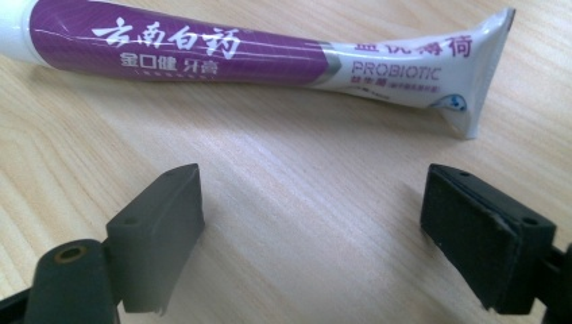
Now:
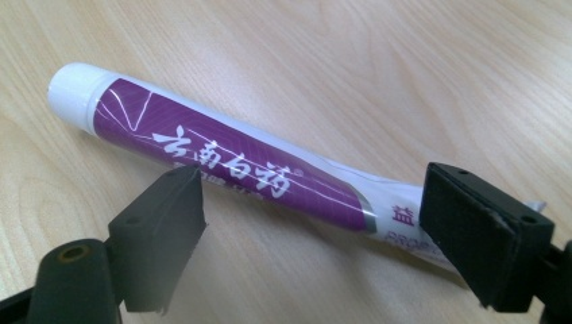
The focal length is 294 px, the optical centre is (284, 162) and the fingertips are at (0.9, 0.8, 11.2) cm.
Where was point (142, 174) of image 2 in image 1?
[99, 99]
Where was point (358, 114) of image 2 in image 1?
[312, 8]
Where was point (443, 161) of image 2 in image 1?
[408, 31]
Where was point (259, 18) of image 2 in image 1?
out of view
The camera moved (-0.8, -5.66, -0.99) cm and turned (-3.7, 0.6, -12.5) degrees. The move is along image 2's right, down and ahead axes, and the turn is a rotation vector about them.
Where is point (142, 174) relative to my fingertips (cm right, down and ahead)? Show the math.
Match in image 1: (99, 99)
Lens distortion: small
Without the rotation = (99, 99) rotated by (3.7, -0.6, 12.5) degrees = (111, 38)
Parallax in y = 38 - 174 = -136 px
Pixels from centre = 38 - 162 = -124 px
Depth = (focal length * move down - pixels from centre * move ahead) / parallax = (294 * (-5.66) - (-124) * (-0.99)) / (-136) = (-1664.04 - 122.76) / (-136) = -1786.8 / (-136) = 13.1 cm
Right of the camera = (x - centre x) * depth / focal length = (142 - 284) * 13.1 / 294 = -6.3 cm
Down from the camera = (y - centre y) * depth / focal length = (174 - 162) * 13.1 / 294 = 0.5 cm
From the fingertips = (right, down, depth) - fingertips = (-6.3, 0.5, 13.1) - (0.9, 0.8, 11.2) = (-7.2, -0.3, 1.9) cm
Between the fingers? no
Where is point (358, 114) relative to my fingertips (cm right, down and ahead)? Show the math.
Match in image 1: (312, 8)
Lens distortion: small
Without the rotation = (312, 8) rotated by (3.7, -0.6, 12.5) degrees = (346, -7)
Parallax in y = -7 - 114 = -121 px
Pixels from centre = -7 - 162 = -169 px
Depth = (focal length * move down - pixels from centre * move ahead) / parallax = (294 * (-5.66) - (-169) * (-0.99)) / (-121) = (-1664.04 - 167.31) / (-121) = -1831.35 / (-121) = 15.1 cm
Right of the camera = (x - centre x) * depth / focal length = (358 - 284) * 15.1 / 294 = 3.8 cm
Down from the camera = (y - centre y) * depth / focal length = (114 - 162) * 15.1 / 294 = -2.5 cm
From the fingertips = (right, down, depth) - fingertips = (3.8, -2.5, 15.1) - (0.9, 0.8, 11.2) = (2.9, -3.3, 3.9) cm
Between the fingers? no
